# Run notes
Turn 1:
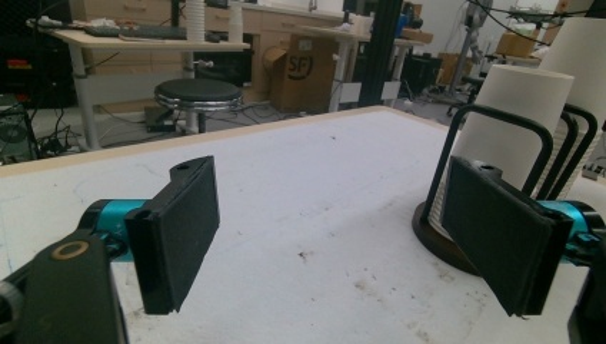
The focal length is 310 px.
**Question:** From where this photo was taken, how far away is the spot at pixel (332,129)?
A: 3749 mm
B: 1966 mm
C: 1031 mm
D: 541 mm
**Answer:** D

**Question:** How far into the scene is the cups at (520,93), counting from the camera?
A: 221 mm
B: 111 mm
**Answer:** A

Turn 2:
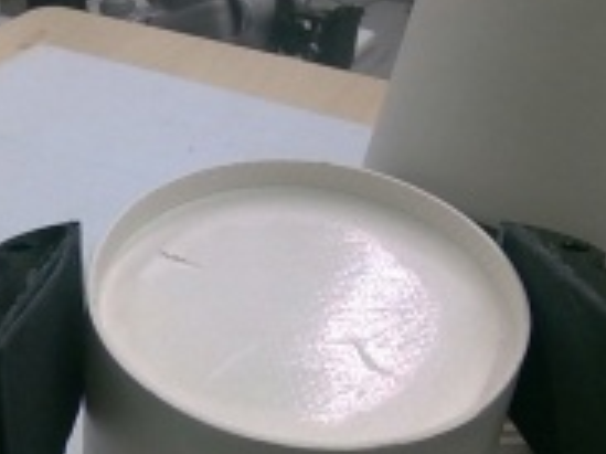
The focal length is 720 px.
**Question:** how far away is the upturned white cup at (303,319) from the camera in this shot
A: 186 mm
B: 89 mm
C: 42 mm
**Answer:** B

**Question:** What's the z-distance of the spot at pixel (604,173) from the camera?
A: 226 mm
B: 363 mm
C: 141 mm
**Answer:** C

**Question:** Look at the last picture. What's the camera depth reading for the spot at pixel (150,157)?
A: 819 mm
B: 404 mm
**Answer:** B

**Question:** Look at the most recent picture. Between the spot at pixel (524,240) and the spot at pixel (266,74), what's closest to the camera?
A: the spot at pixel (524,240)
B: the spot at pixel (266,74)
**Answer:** A

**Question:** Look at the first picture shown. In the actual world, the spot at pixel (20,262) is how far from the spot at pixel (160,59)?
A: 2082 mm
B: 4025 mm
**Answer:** A

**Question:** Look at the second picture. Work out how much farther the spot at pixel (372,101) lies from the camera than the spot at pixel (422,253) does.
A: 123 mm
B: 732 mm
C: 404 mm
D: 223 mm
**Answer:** C

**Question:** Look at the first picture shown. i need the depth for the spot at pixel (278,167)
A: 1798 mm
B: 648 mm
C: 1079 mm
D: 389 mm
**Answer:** D

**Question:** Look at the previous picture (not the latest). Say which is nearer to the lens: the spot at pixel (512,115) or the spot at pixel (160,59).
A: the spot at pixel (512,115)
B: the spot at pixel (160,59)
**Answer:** A

